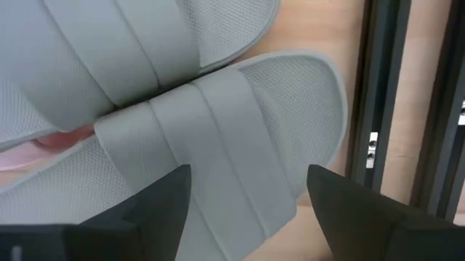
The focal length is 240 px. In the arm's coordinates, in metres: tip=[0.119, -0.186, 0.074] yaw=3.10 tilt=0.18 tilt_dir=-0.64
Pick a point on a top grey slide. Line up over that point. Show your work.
Top grey slide: at (217, 138)
Where the gripper would land: (255, 155)
Gap right in the image ≈ -0.020 m
Gap up in the image ≈ 0.011 m
Image right, in the arm's axes = (cos(yaw), sin(yaw)) = (cos(3.10), sin(3.10)) = (-0.999, 0.042)
Image up, in the arm's axes = (-sin(yaw), cos(yaw)) = (-0.042, -0.999)
Move = gap right × image right + gap up × image up = -0.020 × (-0.999, 0.042) + 0.011 × (-0.042, -0.999) = (0.020, -0.012) m
New position = tip + move = (0.119, -0.186) + (0.020, -0.012) = (0.139, -0.198) m
Length of the move = √(0.020² + (-0.012)²) = 0.023 m
Lined up before the move (within 0.02 m)? 0.023 ≥ 0.02, so no
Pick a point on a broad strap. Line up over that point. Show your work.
Broad strap: at (211, 124)
Where the gripper would land: (255, 155)
Gap right in the image ≈ -0.023 m
Gap up in the image ≈ 0.019 m
Image right, in the arm's axes = (cos(yaw), sin(yaw)) = (cos(3.10), sin(3.10)) = (-0.999, 0.042)
Image up, in the arm's axes = (-sin(yaw), cos(yaw)) = (-0.042, -0.999)
Move = gap right × image right + gap up × image up = -0.023 × (-0.999, 0.042) + 0.019 × (-0.042, -0.999) = (0.022, -0.020) m
New position = tip + move = (0.119, -0.186) + (0.022, -0.020) = (0.141, -0.206) m
Length of the move = √(0.022² + (-0.020)²) = 0.030 m
Lined up before the move (within 0.02 m)? 0.030 ≥ 0.02, so no
